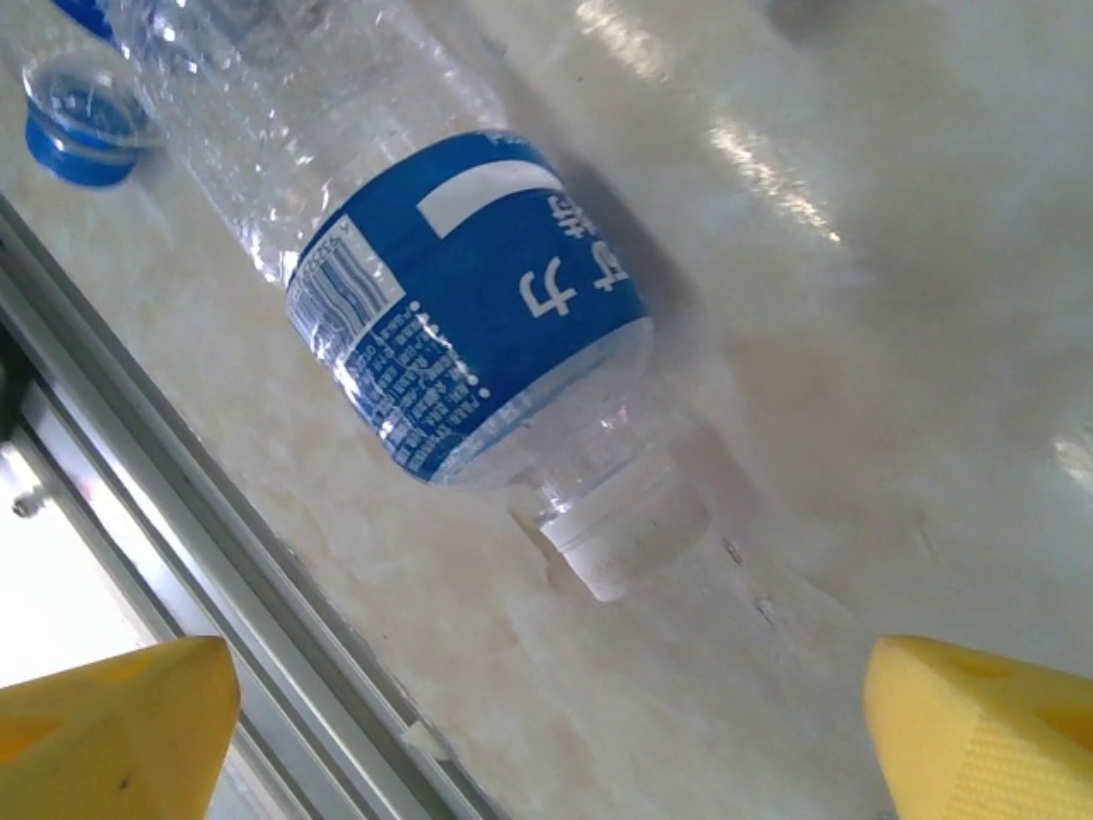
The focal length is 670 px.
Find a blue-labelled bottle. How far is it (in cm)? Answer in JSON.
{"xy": [472, 311], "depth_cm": 11.4}
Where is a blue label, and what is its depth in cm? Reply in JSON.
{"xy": [461, 277], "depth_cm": 11.5}
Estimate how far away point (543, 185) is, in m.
0.13
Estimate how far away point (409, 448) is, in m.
0.12
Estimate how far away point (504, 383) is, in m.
0.12
